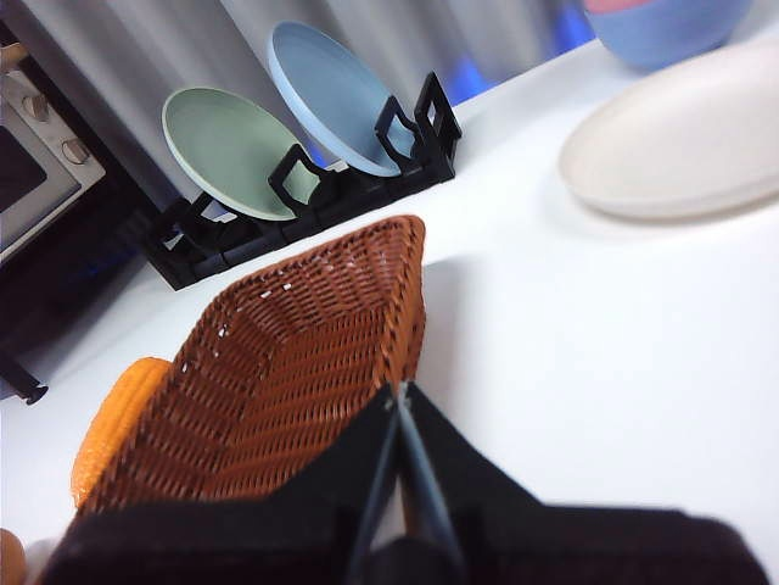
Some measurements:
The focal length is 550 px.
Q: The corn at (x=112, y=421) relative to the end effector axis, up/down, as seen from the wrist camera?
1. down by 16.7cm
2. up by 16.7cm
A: 1. down by 16.7cm
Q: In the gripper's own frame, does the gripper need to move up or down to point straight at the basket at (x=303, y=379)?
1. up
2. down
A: 2. down
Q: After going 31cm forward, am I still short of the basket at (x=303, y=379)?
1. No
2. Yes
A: 1. No
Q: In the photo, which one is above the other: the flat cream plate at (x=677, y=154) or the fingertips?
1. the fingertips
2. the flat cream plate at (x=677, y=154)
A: 2. the flat cream plate at (x=677, y=154)
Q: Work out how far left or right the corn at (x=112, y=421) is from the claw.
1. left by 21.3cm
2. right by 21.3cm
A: 1. left by 21.3cm
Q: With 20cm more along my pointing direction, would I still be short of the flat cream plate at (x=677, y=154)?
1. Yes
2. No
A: 1. Yes
